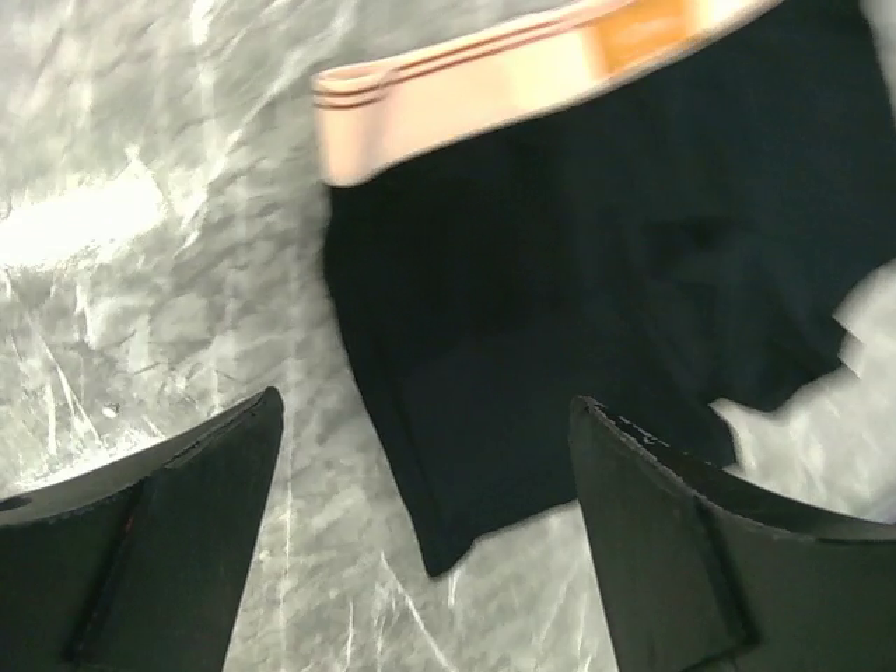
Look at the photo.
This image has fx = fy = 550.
If the photo is flipped horizontally, on which side of the underwear at (x=623, y=203) would the tan waistband at (x=387, y=111) appear: right or left?

Right

If the camera image were flipped horizontally, on which side of the tan waistband at (x=387, y=111) would the underwear at (x=623, y=203) appear, left or right?

Left

